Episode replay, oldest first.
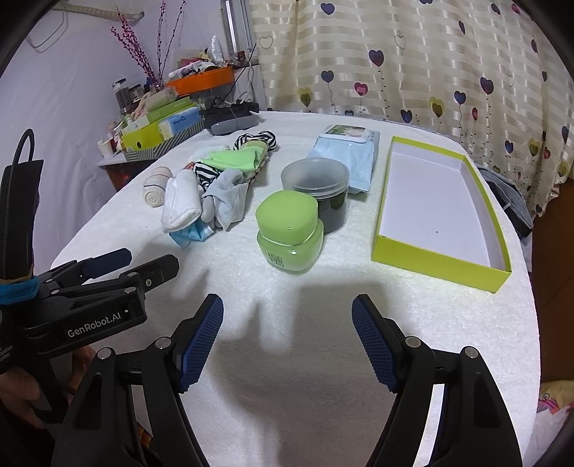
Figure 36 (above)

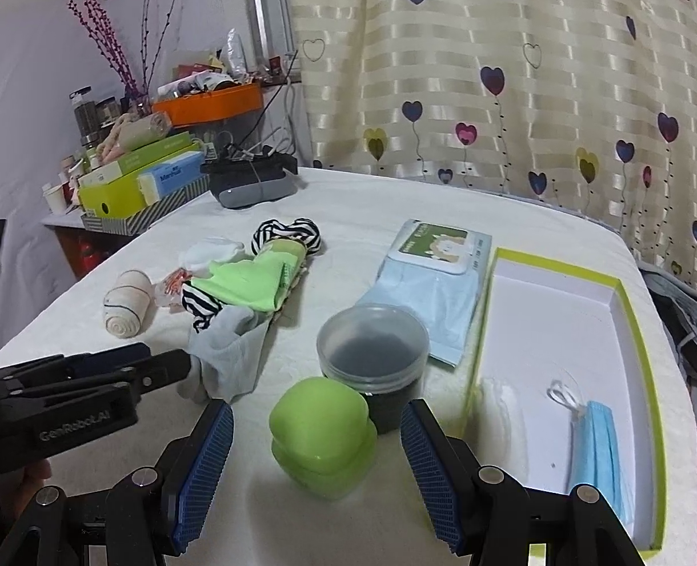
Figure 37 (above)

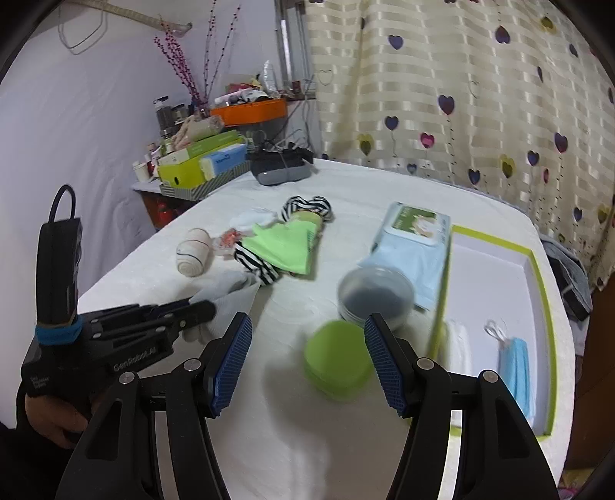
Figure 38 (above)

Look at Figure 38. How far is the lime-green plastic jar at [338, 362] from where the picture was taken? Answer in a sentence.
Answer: The picture puts the lime-green plastic jar at [338, 362] at a depth of 0.153 m.
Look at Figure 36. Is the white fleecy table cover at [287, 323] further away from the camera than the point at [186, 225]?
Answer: no
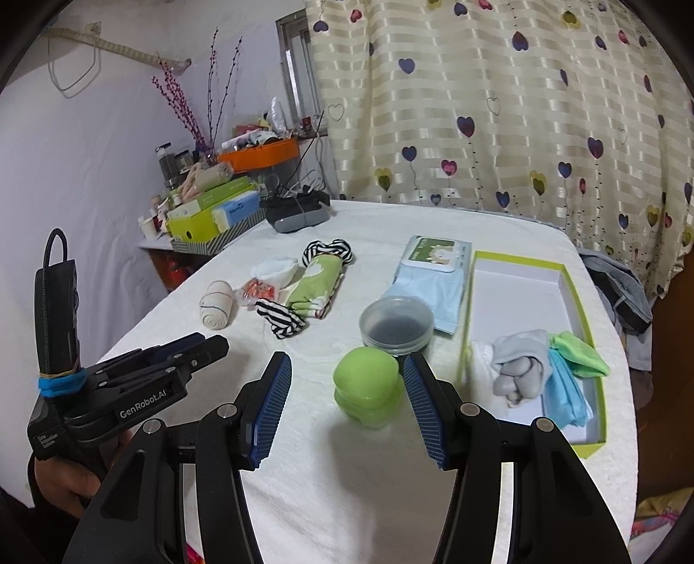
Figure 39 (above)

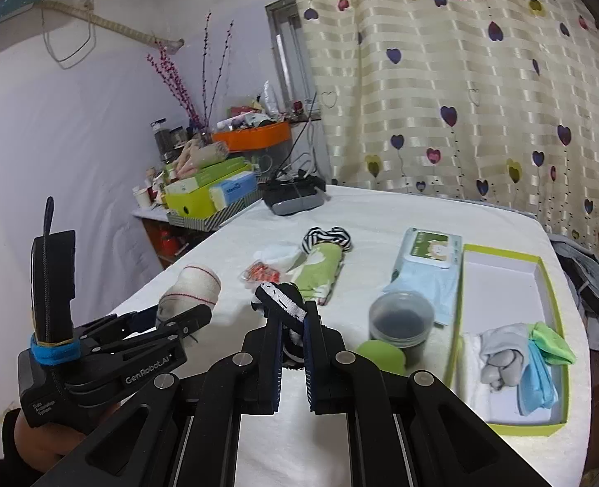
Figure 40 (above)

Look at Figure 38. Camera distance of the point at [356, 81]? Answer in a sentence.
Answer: Relative to the camera, the point at [356, 81] sits at a depth of 0.551 m.
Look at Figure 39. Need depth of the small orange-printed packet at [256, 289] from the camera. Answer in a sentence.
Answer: From the look of it, the small orange-printed packet at [256, 289] is 0.382 m from the camera.
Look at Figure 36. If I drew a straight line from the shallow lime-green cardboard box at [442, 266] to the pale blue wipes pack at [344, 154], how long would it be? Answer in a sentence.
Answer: Measured point to point, the shallow lime-green cardboard box at [442, 266] and the pale blue wipes pack at [344, 154] are 0.166 m apart.
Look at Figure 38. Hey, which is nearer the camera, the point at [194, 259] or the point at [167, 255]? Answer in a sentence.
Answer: Between the point at [194, 259] and the point at [167, 255], the lens is nearest to the point at [194, 259].
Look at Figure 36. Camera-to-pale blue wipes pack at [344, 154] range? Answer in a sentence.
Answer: The distance from the camera to the pale blue wipes pack at [344, 154] is 0.244 m.
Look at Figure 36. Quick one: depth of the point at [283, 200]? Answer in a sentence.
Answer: The estimated depth of the point at [283, 200] from the camera is 0.184 m.
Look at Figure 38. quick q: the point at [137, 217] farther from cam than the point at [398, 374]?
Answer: yes
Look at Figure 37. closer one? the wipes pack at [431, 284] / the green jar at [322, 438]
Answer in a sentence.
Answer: Between the wipes pack at [431, 284] and the green jar at [322, 438], the one that comes first in depth is the green jar.
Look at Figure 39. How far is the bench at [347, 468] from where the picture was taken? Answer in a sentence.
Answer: Relative to the camera, the bench at [347, 468] sits at a depth of 0.188 m.
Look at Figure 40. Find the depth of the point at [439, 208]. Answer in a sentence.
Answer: The distance between the lens and the point at [439, 208] is 0.518 m.
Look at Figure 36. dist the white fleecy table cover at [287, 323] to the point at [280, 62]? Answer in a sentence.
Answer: The white fleecy table cover at [287, 323] and the point at [280, 62] sit about 0.763 m from each other.
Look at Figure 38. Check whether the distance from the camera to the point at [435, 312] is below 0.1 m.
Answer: no
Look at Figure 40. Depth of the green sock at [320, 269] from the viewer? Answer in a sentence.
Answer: The picture puts the green sock at [320, 269] at a depth of 0.361 m.
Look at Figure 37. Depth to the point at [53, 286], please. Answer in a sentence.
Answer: The camera sees the point at [53, 286] at a depth of 0.927 m.
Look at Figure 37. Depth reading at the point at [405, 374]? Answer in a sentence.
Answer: The distance from the camera to the point at [405, 374] is 0.191 m.
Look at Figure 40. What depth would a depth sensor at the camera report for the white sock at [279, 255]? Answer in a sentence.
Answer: The camera is separated from the white sock at [279, 255] by 0.400 m.
